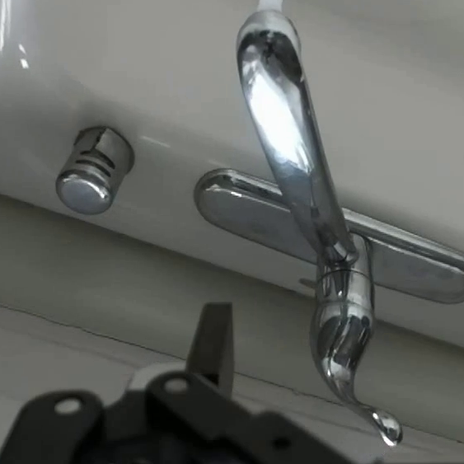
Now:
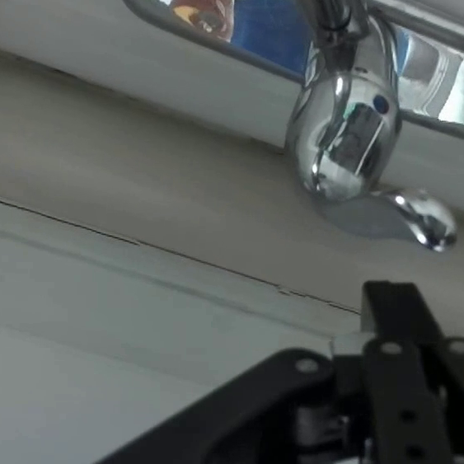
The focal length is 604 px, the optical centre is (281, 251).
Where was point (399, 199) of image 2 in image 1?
[374, 415]
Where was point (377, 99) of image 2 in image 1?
[362, 317]
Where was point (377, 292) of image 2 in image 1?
on the gripper
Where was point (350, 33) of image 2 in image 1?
[347, 262]
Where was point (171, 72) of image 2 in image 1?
[225, 249]
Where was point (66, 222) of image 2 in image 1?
[157, 351]
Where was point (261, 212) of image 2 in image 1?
[281, 338]
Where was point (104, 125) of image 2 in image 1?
[178, 281]
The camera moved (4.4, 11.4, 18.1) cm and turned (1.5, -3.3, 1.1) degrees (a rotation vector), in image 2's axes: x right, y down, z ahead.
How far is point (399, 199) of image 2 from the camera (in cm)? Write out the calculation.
In image 1: (374, 415)
Lens distortion: small
With the camera's turn undone = (374, 415) rotated by (-1.5, 3.3, -1.1) degrees = (414, 432)
Parallax in y = 432 - 199 = 233 px
Pixels from centre = 432 - 251 = 181 px
Depth = (focal length * move down - pixels from centre * move ahead) / parallax = (604 * 11.4 - 181 * 18.1) / 233 = (6885.6 - 3276.1) / 233 = 3609.5 / 233 = 15.5 cm
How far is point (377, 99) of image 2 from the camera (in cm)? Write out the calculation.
In image 1: (362, 317)
Lens distortion: small
With the camera's turn undone = (362, 317) rotated by (-1.5, 3.3, -1.1) degrees = (399, 332)
Parallax in y = 332 - 99 = 233 px
Pixels from centre = 332 - 251 = 81 px
Depth = (focal length * move down - pixels from centre * move ahead) / parallax = (604 * 11.4 - 81 * 18.1) / 233 = (6885.6 - 1466.1) / 233 = 5419.5 / 233 = 23.3 cm
